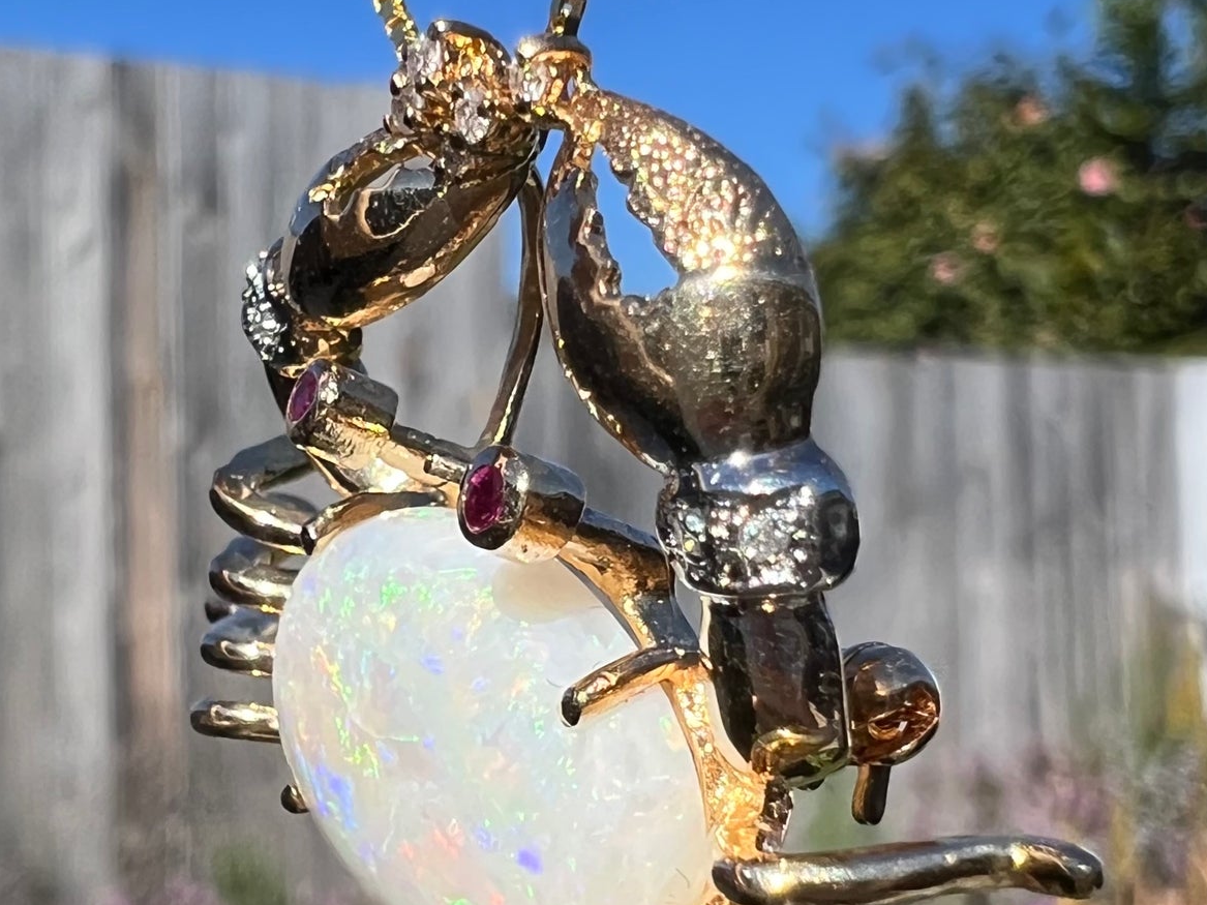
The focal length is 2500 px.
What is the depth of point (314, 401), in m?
0.10
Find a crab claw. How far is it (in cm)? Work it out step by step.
Pixel: (694, 326)
Edges: (592, 87), (742, 449)
Apparent size = √((742 − 592)² + (449 − 87)²) = 392 px
Real size ≈ 1.3 cm
Distance from the camera = focal length × real size / apparent size = 2500 × 1.3 / 392 = 8.3 cm
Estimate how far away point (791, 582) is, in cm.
8.0
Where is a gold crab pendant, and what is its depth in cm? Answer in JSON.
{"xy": [591, 812], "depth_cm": 8.9}
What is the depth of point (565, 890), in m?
0.09
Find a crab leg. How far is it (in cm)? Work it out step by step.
Pixel: (909, 874)
Edges: (718, 883), (1097, 863)
Apparent size = √((1097 − 718)² + (883 − 863)²) = 380 px
Real size ≈ 1.2 cm
Distance from the camera = focal length × real size / apparent size = 2500 × 1.2 / 380 = 7.9 cm
